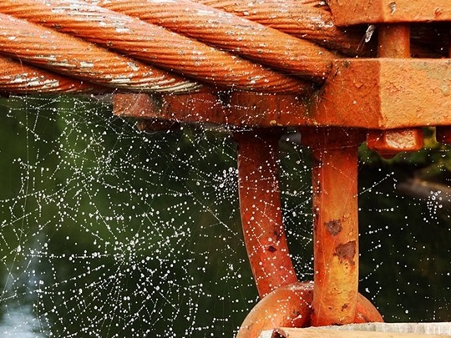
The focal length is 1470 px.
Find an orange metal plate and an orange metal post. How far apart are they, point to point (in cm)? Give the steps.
Orange metal plate: at (339, 98), depth ≈ 79.2 cm
Orange metal post: at (335, 222), depth ≈ 86.9 cm
Difference across the image ≈ 6.8 cm
Depth difference = 86.9 − 79.2 = 7.7 cm
Total distance = √(difference across the image² + depth difference²) = √(6.8² + 7.7²) = 10.3 cm
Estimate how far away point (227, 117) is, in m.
0.877
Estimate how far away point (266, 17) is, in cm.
76.6
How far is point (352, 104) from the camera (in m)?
0.786
